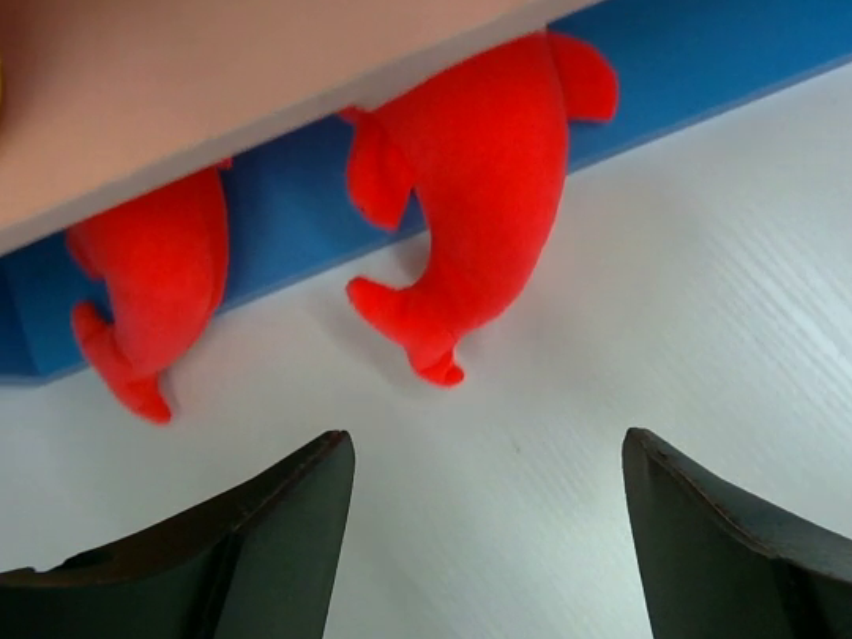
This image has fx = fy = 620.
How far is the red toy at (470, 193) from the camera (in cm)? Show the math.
Real size ≈ 8.4 cm
Endpoints: (355, 134), (548, 233)
Size in the image = sqrt((548 - 355)^2 + (233 - 134)^2) = 217 px
Distance from the camera = focal length * real size / size in the image = 620 * 8.4 / 217 = 24.0 cm
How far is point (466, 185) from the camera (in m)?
0.23
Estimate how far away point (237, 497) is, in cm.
10.1
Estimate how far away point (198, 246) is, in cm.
24.9
